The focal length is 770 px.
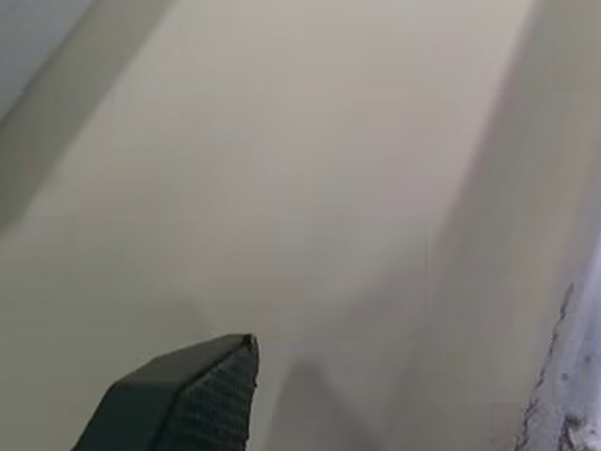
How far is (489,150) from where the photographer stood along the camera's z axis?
139 mm

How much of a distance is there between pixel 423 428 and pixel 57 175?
70 mm

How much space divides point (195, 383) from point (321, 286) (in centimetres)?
4.8

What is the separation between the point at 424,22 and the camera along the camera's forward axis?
0.152 meters

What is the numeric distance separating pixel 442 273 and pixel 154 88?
58 millimetres

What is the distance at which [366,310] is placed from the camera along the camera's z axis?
0.124 meters

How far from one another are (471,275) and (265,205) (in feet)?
0.119

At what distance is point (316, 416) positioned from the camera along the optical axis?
0.379 feet

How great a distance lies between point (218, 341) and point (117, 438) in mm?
30

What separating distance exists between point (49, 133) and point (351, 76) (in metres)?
0.052

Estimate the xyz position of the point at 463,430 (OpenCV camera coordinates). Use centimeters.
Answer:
(2.5, 3.2, 11.5)

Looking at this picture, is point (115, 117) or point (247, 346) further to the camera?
point (115, 117)

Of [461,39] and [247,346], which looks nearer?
[247,346]

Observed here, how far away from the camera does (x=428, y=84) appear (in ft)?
0.476

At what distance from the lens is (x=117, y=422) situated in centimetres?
7.2

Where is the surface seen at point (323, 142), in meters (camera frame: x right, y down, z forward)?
(0.004, -0.014, 0.137)

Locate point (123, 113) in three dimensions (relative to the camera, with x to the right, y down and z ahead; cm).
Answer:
(-2.9, -1.8, 13.6)

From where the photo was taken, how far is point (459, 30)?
0.499ft

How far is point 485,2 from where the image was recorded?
0.156 meters

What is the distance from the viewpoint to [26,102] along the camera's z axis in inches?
5.31
